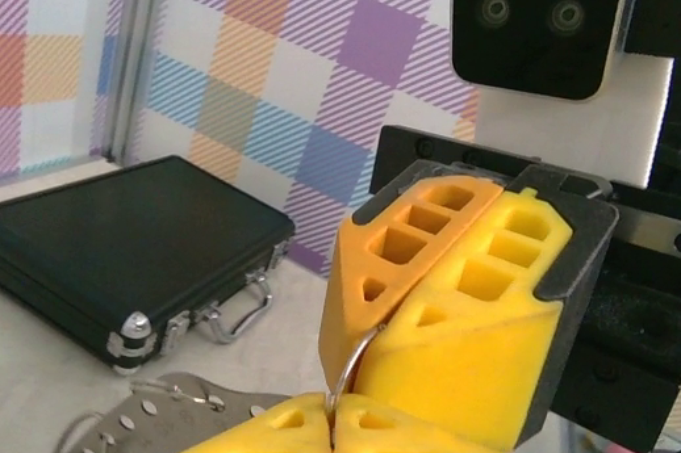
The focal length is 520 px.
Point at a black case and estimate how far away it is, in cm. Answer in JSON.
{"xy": [130, 255], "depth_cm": 48.1}
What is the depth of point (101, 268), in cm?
45.2
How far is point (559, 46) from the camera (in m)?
0.126
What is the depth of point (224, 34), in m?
0.722
